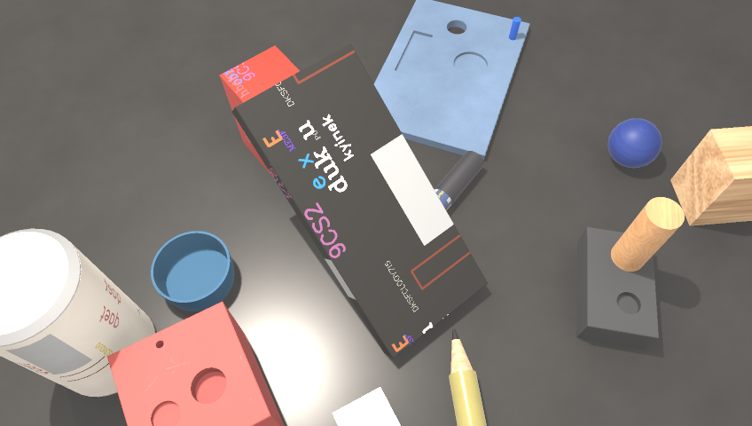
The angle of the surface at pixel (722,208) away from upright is 0°.
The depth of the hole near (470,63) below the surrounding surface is 0.3 cm.
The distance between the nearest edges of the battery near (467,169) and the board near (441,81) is 0.4 cm.
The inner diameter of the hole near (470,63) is 3.1 cm.
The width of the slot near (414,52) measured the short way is 1.9 cm.
